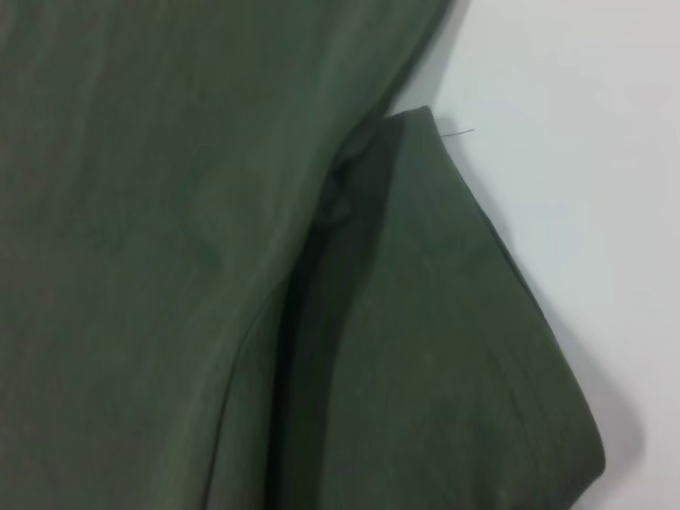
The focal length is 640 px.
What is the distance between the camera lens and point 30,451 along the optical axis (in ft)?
0.733

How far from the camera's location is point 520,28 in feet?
0.893

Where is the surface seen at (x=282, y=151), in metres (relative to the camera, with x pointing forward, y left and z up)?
(0.251, 0.025, 0.041)

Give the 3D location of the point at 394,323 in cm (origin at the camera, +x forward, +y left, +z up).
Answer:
(22.5, -1.7, -2.4)

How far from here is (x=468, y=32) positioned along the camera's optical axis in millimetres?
275

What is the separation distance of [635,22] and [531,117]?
0.063 meters

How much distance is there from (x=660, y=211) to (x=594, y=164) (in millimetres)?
29

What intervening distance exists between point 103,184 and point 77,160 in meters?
0.017

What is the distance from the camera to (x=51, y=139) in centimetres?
27.5

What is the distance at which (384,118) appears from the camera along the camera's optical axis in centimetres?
25.9

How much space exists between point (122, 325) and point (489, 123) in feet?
0.523

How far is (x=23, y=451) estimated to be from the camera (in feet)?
0.730

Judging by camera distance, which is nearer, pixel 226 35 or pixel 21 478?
pixel 21 478

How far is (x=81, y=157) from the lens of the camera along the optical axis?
10.57 inches

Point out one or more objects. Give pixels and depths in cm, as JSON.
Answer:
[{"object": "shirt", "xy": [447, 351], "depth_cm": 21.8}]

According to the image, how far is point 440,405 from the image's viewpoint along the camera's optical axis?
0.693ft

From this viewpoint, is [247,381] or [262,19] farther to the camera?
[262,19]

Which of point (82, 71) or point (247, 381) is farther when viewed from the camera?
point (82, 71)
